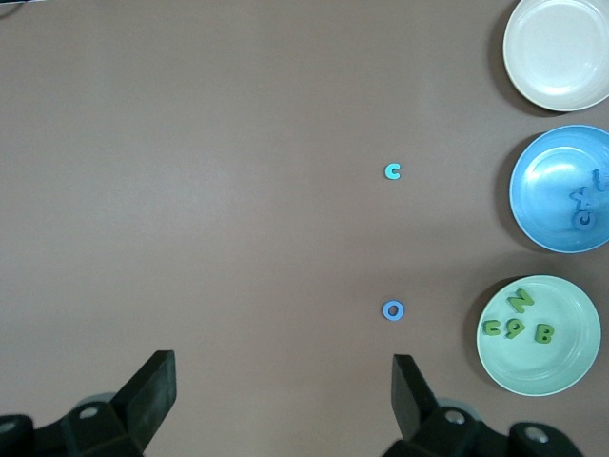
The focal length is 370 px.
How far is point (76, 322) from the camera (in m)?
0.61
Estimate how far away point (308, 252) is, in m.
0.60
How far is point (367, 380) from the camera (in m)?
0.61
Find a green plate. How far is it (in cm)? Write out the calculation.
Position in the image: (538, 340)
Opposite edges: (495, 380), (583, 291)
Apparent span = sqrt((583 - 495)^2 + (380 - 291)^2) = 125 px
Real span ≈ 19.8 cm
Distance from the camera = focal length * real span / apparent span = 370 * 19.8 / 125 = 58.6 cm
